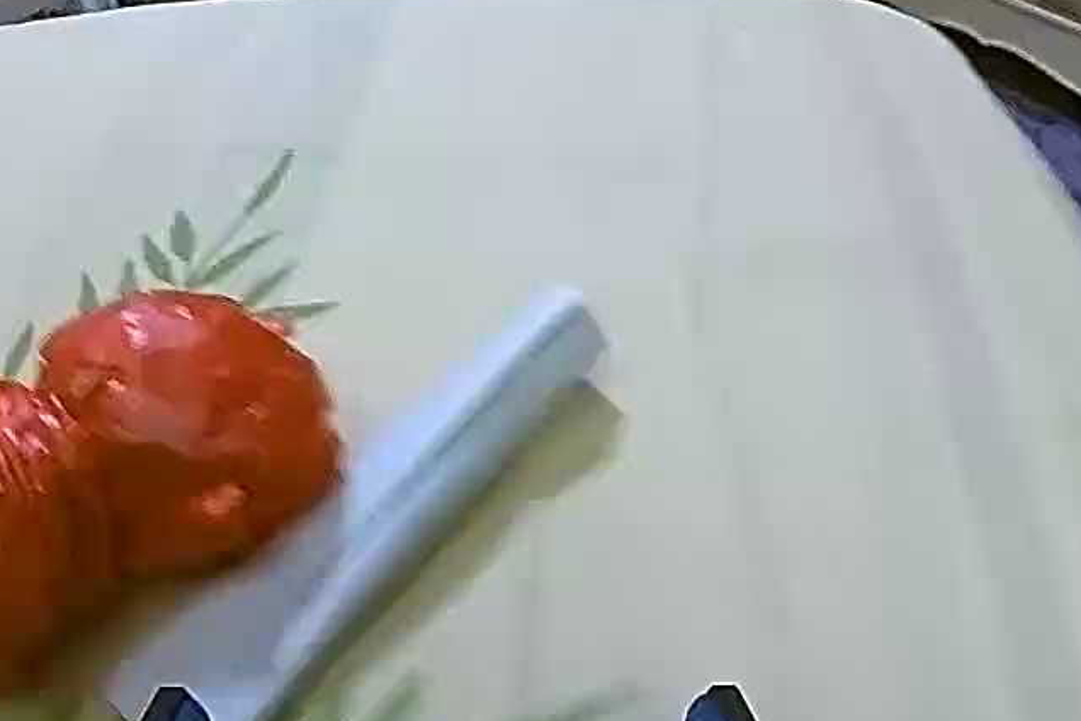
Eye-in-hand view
I'm curious how wide the red bag seen at [206, 417] is. Give it in cm.
approximately 3.3 centimetres
Please tell me the depth of the red bag seen at [206, 417] as seen from the camera. Give it in cm.
approximately 13.9 centimetres
